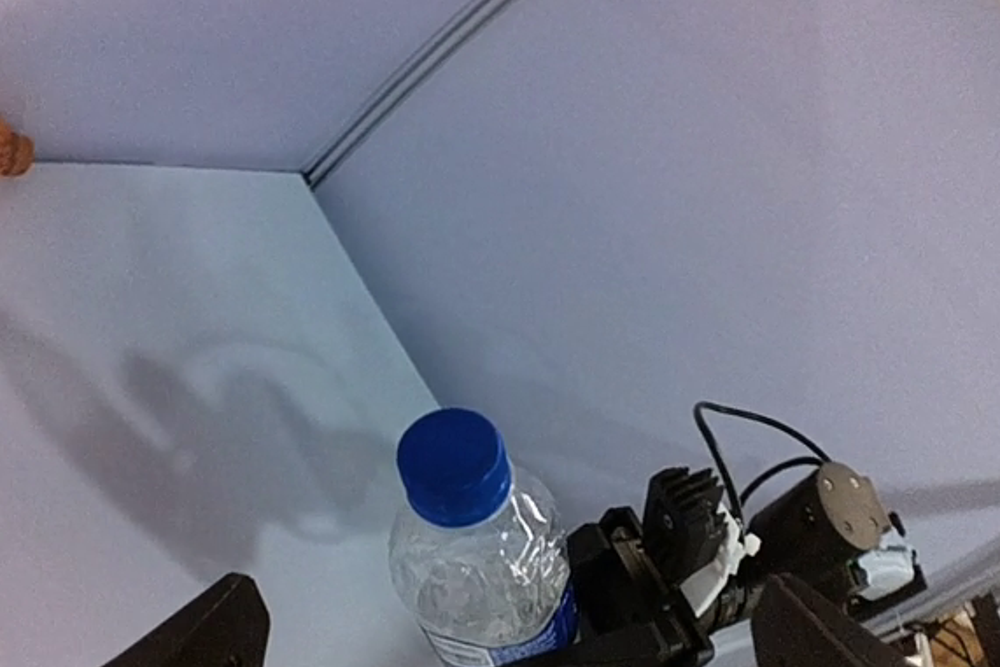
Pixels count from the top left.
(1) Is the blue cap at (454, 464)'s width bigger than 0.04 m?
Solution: No
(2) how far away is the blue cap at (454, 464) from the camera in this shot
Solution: Approx. 0.153 m
